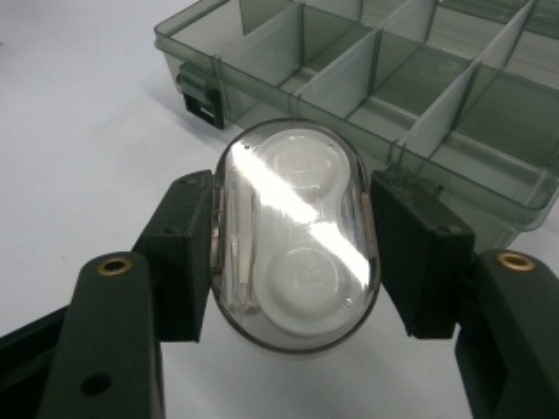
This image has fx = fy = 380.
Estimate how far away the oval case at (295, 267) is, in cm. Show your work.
Physical size ~ 5.7 cm
Edge pixels: (295, 119), (295, 351)
Size in the image = 351 - 119 = 232 px
Depth = focal length * physical size / size in the image = 380 * 5.7 / 232 = 9.3 cm
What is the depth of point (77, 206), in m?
0.19
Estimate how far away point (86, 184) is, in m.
0.20
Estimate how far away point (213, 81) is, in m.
0.18
